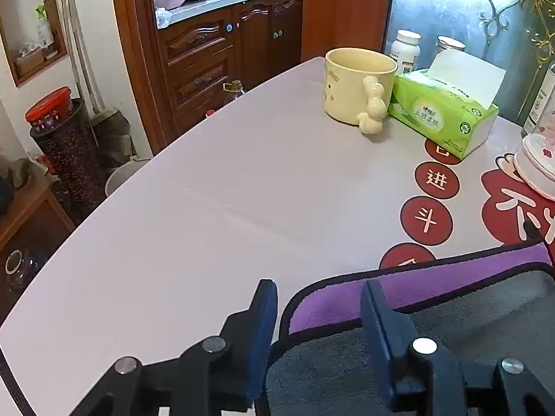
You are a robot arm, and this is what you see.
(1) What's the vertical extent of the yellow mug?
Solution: 0.081 m
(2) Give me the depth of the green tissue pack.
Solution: 0.335 m
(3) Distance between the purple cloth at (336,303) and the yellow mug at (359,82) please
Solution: 0.248 m
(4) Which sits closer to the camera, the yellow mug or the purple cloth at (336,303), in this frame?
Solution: the purple cloth
